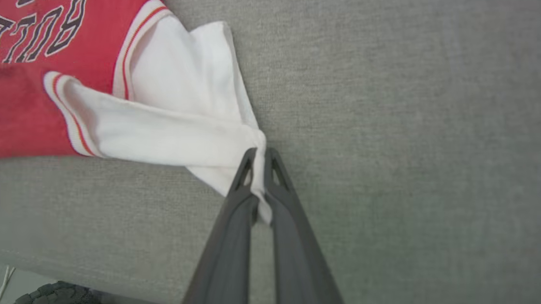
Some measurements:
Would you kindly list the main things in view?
Red and white garment, gripper jaws, grey surface
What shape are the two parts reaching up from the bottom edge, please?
Long and tapering
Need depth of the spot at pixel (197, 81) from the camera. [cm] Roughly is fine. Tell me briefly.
That's 13 cm.
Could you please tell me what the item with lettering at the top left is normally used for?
Being worn as clothing
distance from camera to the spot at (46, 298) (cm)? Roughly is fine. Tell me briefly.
37 cm from the camera.
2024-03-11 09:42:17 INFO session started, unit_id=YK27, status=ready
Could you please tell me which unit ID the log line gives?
The unit ID in the log line is YK27.
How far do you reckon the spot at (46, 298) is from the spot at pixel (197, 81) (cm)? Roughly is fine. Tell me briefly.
~51 cm
